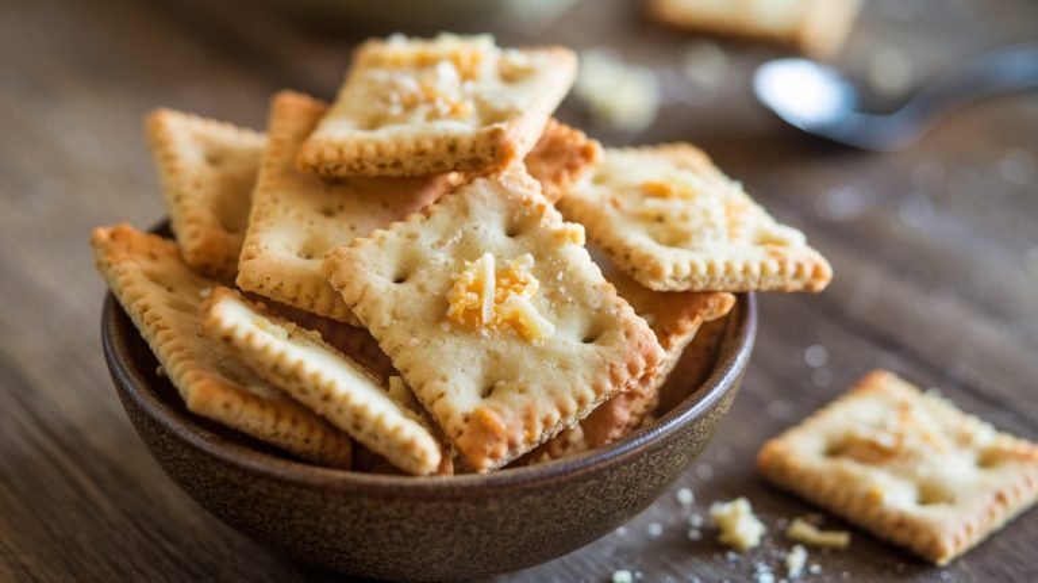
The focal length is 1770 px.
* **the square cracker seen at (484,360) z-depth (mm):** 332
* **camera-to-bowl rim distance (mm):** 311
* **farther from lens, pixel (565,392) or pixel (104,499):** pixel (104,499)
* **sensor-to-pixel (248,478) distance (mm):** 317
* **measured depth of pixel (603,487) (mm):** 326
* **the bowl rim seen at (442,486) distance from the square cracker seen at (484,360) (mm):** 31
